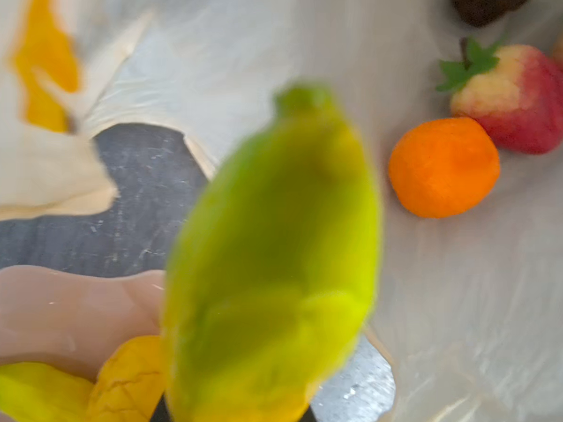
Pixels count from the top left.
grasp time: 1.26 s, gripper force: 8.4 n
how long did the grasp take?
1.26 s
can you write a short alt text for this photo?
a blurry yellow-green fruit held close to the camera, with other colorful fruit and whitish plastic around it.
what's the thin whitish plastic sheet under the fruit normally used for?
thin plastic like that is normally used for wrapping, carrying or covering things.
For this image, determine the depth of the yellow-orange fruit located at column 126, row 400.
5.3 inches
For this image, is the camera closer to point column 105, row 70 or not, when compared with point column 34, row 393? Reply YES or NO.
NO
How far into the scene is point column 430, row 301, counting from the camera?
9.0 inches
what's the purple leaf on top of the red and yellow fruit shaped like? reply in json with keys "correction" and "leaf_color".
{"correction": "the leaf isn't purple, it's green with pointed tips", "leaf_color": "green"}
How far is the plastic bag located at column 506, row 293 from where the picture was taken?
9.2 inches
